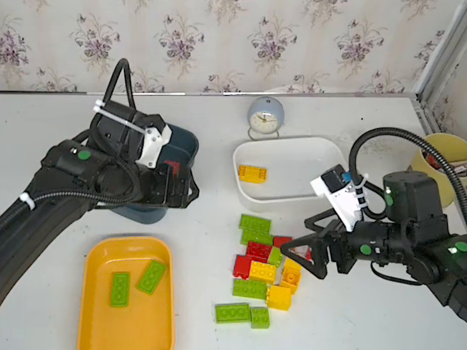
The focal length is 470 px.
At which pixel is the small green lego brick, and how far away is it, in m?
(261, 317), 0.852 m
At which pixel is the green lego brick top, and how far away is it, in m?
(252, 229), 0.980 m
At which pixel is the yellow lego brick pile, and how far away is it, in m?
(278, 297), 0.865 m
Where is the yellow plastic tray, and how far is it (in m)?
(127, 288), 0.908 m
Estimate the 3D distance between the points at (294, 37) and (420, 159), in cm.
44.1
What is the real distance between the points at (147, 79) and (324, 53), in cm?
47.0
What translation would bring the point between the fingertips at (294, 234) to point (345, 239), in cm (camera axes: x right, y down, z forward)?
5.5, -1.1, -8.8
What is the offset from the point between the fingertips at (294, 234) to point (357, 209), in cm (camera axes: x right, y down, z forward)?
7.6, -5.2, -7.6
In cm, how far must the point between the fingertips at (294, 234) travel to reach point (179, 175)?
21.4
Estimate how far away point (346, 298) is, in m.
0.898
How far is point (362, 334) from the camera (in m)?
0.847
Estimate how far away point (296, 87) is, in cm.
128.2
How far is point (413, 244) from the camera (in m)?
0.602
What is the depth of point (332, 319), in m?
0.873
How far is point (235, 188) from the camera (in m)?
0.984
